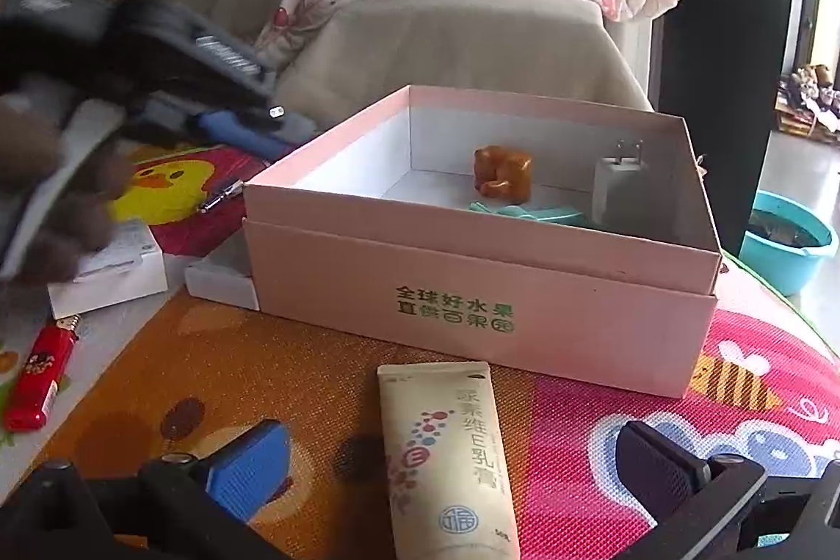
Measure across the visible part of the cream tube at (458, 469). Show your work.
True size: about 3.8 cm
Edge pixels: (389, 476), (506, 465)
Size in pixels = sqrt((506 - 389)^2 + (476 - 465)^2) = 118 px
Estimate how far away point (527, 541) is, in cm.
16.2
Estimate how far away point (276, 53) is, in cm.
52.6
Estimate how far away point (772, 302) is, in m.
0.29
